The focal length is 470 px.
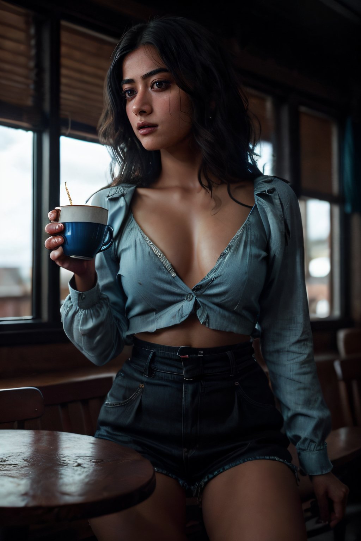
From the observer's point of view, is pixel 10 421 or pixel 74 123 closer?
pixel 10 421

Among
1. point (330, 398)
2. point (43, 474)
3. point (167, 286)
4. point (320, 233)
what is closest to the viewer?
point (43, 474)

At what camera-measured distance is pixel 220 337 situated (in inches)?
45.5

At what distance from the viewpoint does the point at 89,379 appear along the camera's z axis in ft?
4.93

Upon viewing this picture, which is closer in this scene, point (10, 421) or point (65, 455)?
point (65, 455)

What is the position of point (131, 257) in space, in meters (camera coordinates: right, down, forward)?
(-0.13, -0.03, 1.23)

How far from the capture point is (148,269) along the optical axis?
119cm

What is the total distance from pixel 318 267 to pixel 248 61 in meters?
1.86

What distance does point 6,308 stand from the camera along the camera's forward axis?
8.42 feet

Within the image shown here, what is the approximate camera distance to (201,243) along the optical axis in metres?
1.24

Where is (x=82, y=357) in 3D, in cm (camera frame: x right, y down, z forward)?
(-53, 47, 258)

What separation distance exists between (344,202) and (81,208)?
389cm

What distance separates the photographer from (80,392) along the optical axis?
4.82 ft

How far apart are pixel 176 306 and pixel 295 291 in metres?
0.33

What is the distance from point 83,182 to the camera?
8.82 ft

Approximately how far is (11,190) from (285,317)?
175 cm

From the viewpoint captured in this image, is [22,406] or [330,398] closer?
[22,406]

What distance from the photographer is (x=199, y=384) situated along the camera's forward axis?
110 cm

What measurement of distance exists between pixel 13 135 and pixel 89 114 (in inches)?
18.7

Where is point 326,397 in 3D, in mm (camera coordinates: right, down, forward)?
(1095, 948, 3547)

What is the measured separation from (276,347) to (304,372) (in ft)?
0.31

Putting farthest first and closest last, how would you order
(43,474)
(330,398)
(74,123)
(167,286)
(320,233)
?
1. (320,233)
2. (330,398)
3. (74,123)
4. (167,286)
5. (43,474)

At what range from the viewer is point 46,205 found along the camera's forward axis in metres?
2.48
